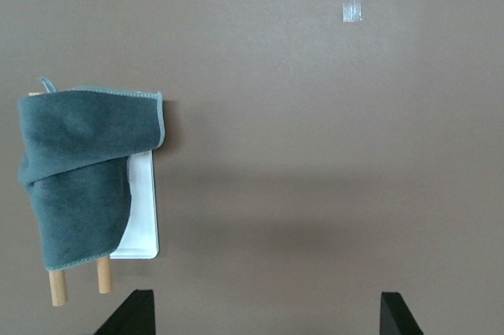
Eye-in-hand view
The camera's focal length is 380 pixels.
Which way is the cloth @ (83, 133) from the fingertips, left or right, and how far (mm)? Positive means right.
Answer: -218
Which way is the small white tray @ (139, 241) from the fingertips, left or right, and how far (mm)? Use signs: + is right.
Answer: -213
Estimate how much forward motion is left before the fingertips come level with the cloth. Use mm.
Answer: 254
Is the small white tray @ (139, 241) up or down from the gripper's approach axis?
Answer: down
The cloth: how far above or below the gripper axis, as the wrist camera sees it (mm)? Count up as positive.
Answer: 64
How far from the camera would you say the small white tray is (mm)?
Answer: 551
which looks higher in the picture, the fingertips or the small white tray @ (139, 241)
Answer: the small white tray @ (139, 241)
